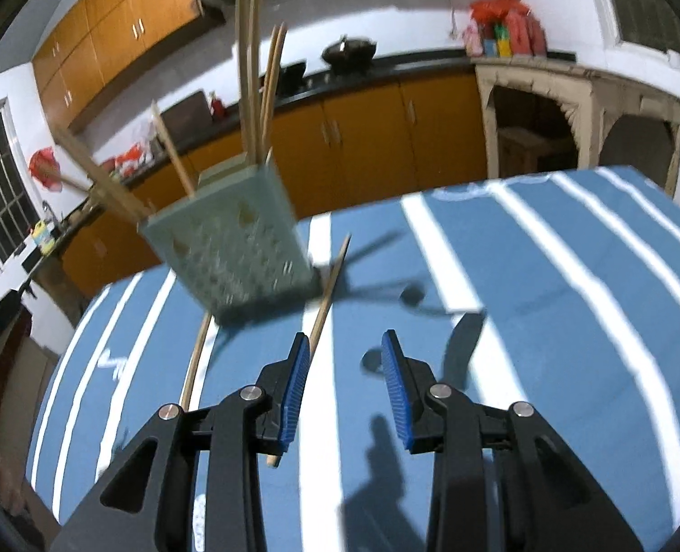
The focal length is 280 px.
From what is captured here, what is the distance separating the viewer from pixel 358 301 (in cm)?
26.0

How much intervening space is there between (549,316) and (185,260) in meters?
0.319

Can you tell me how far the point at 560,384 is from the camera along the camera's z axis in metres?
0.140

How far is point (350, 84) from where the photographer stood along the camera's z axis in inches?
41.59

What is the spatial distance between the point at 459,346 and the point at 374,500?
0.127 m

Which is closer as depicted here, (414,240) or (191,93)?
(414,240)

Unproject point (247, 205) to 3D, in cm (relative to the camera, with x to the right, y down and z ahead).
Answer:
(-7.1, -5.4, 20.1)

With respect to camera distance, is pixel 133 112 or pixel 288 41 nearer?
pixel 288 41

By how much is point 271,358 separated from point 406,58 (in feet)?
6.211

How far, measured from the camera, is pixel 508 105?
1.017 meters

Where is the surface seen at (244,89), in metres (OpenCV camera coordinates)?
(-0.063, -0.121, 0.145)

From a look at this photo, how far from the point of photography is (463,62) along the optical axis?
94.0 centimetres

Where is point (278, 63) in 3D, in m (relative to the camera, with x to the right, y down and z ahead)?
(-0.053, -0.180, 0.183)

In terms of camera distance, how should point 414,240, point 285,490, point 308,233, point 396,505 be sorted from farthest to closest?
point 308,233
point 414,240
point 285,490
point 396,505

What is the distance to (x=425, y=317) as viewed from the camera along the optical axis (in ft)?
0.738

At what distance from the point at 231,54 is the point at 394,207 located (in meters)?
1.815

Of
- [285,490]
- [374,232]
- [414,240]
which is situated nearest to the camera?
[285,490]

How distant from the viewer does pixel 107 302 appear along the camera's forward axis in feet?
1.400

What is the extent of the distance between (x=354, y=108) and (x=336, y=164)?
0.989 feet

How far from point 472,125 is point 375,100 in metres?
0.518

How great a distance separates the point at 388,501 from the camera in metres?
0.127

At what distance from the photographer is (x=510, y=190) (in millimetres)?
328

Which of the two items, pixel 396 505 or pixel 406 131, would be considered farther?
pixel 406 131
